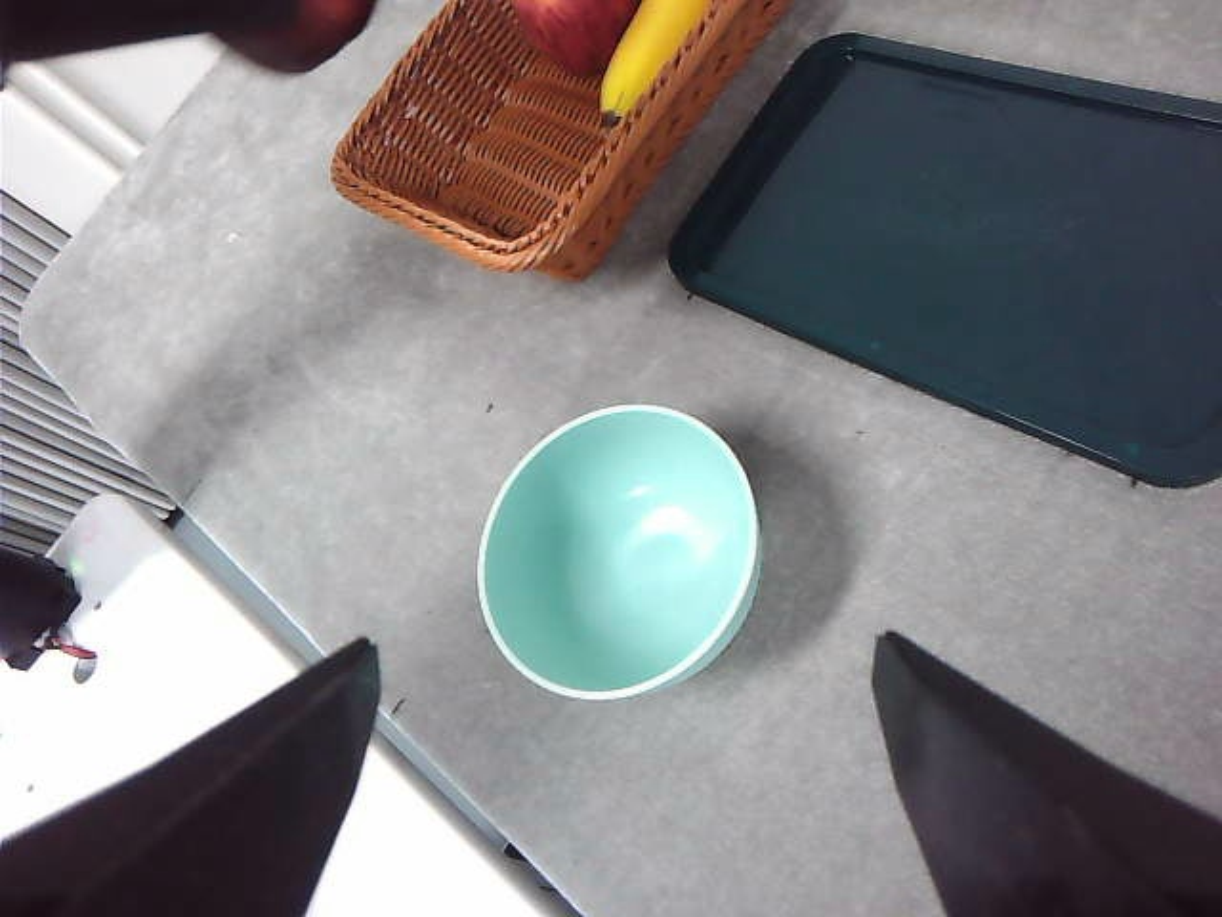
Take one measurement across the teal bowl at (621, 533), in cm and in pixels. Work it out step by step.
Real size ≈ 11.2 cm
Edges: (618, 407), (618, 696)
Size in pixels = 696 − 407 = 289 px
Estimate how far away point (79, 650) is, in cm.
50.3
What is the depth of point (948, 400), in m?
0.358
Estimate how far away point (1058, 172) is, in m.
0.376
